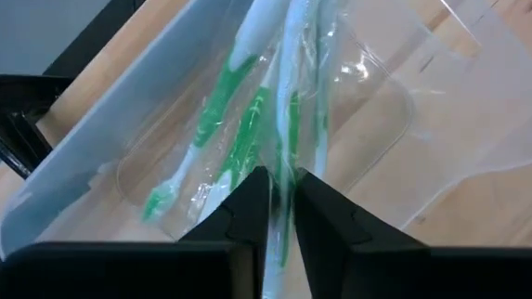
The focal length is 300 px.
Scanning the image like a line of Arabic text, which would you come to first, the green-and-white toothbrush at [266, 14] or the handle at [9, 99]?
the green-and-white toothbrush
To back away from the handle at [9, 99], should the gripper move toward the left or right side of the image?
right
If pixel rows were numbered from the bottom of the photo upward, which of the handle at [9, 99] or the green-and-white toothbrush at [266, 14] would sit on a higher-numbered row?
the green-and-white toothbrush
